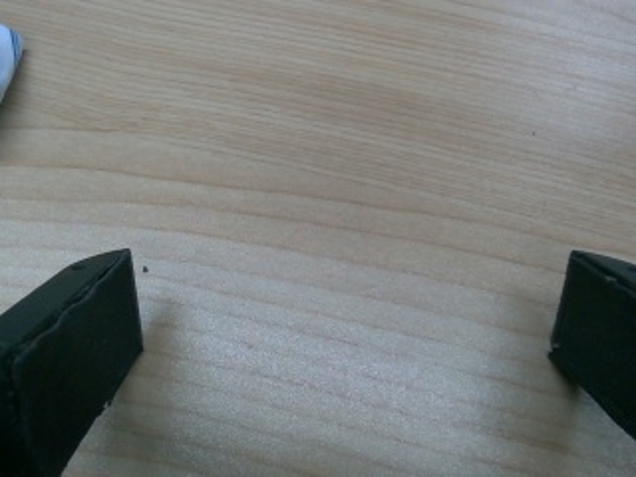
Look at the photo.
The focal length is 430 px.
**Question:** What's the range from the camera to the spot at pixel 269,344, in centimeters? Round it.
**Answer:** Depth: 9 centimeters.

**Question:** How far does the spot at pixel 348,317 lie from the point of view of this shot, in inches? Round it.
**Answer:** Roughly 4 inches.

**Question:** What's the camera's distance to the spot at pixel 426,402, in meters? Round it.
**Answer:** 0.09 meters.

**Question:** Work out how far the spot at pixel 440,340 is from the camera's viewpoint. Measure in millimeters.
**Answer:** Close to 95 millimeters.

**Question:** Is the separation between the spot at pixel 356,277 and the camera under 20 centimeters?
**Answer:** yes

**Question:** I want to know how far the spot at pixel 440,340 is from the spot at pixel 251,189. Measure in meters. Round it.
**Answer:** It's about 0.06 meters.

